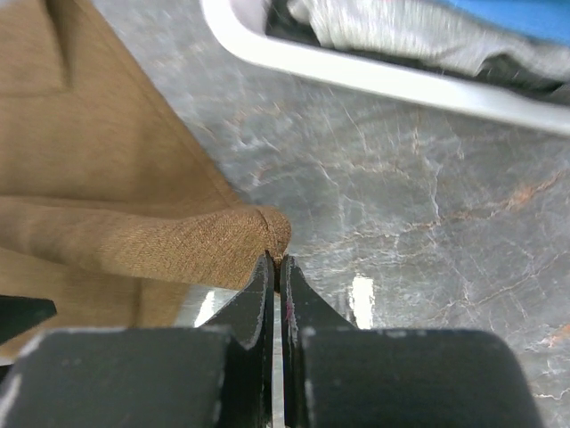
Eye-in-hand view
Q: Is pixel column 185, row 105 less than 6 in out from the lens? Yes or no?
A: no
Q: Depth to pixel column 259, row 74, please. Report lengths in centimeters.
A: Somewhere near 27.7 cm.
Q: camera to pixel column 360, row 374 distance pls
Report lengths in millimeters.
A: The camera is 32 mm from pixel column 360, row 374.
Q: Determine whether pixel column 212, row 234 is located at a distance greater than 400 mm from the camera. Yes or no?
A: no
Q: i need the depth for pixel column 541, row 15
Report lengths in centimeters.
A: Looks like 17.2 cm.
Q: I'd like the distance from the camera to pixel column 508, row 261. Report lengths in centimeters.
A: Estimated at 25.1 cm.
